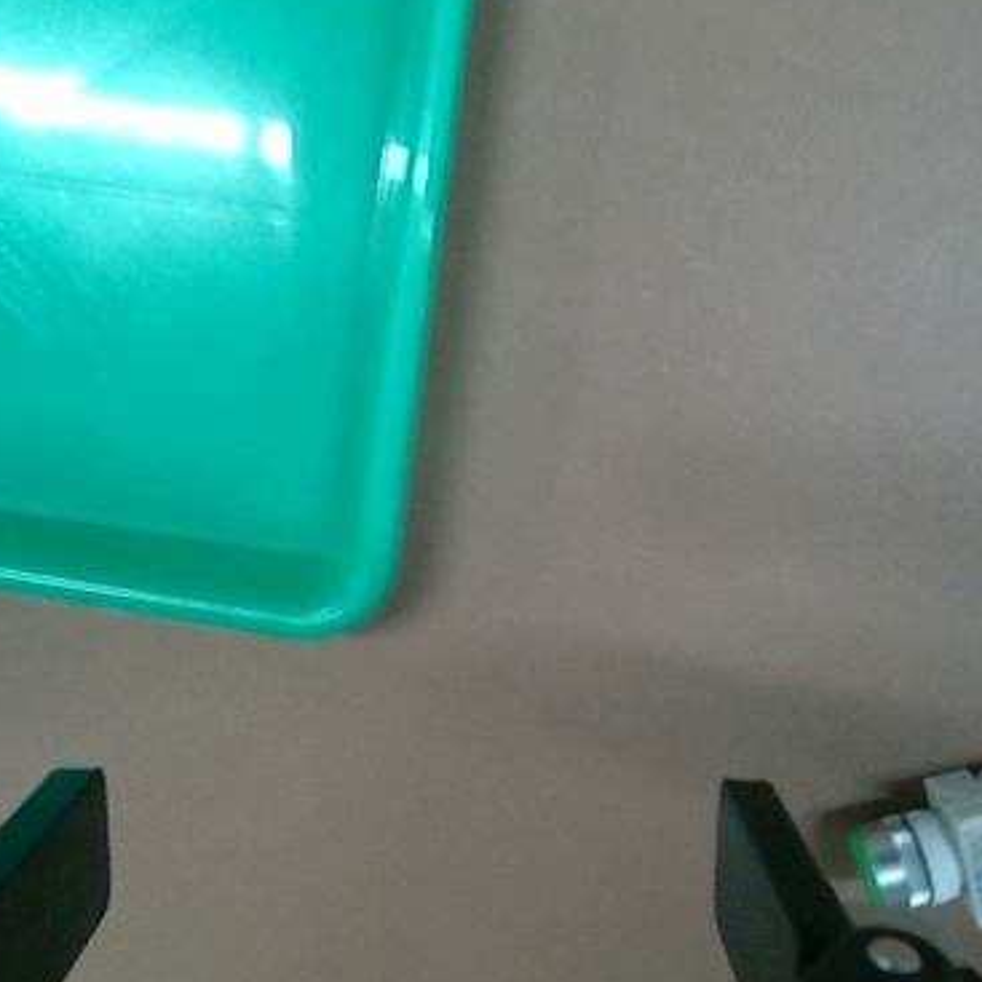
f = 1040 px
<question>to point at the tray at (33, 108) how must the gripper move in left right and up down
Use inches. Positive means left and down.</question>
<answer>[+5.1, -6.0]</answer>
<question>How far forward, along the gripper's axis, is the tray from the tips of the jaws (inches)?</question>
<answer>6.7</answer>
